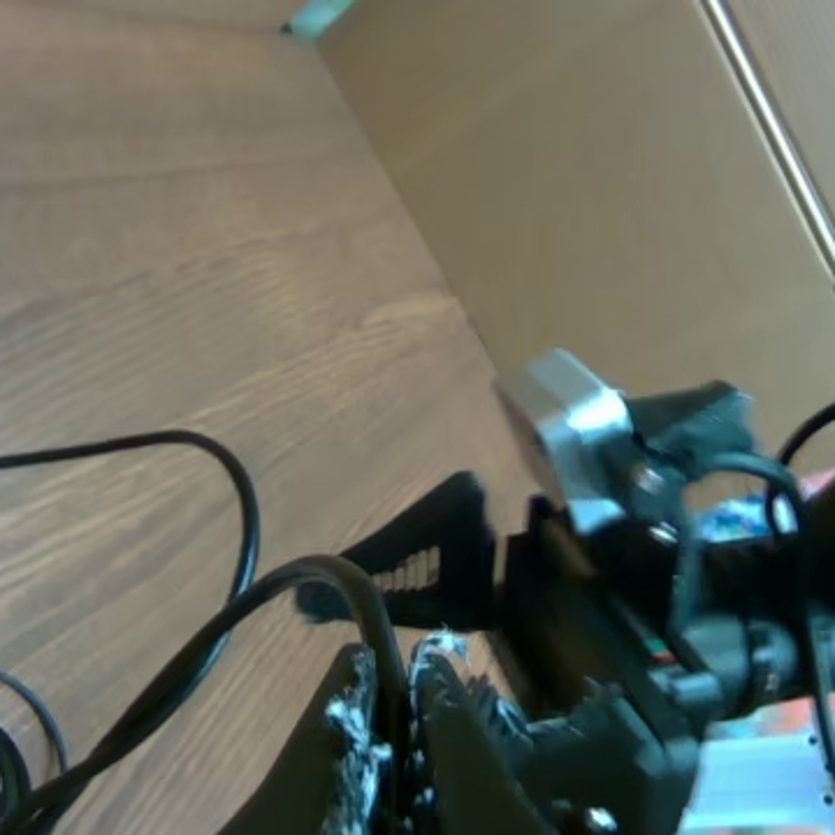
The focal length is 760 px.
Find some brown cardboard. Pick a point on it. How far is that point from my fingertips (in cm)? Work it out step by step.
Where the fingertips would meet: pixel (398, 685), depth ≈ 9.5 cm
Brown cardboard: pixel (555, 114), depth ≈ 93.0 cm
Ahead = object depth − fingertip depth = 93.0 − 9.5 = 83.5 cm
Right of the fingertips ≈ 18.6 cm
Down from the fingertips ≈ -40.9 cm
Distance = √(ahead² + right² + down²) = √(83.5² + 18.6² + (-40.9)²) = 94.8 cm
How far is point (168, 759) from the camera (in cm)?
48.5
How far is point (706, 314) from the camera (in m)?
0.937
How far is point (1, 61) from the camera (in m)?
0.594
